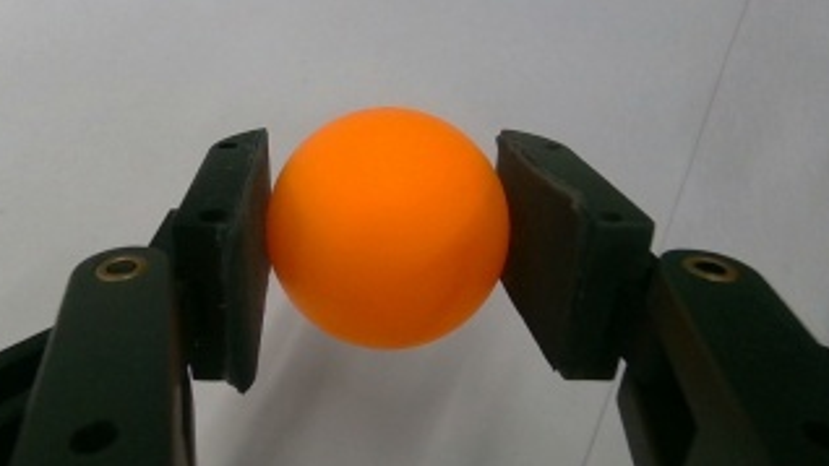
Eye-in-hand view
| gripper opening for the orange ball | 3.8 cm. |
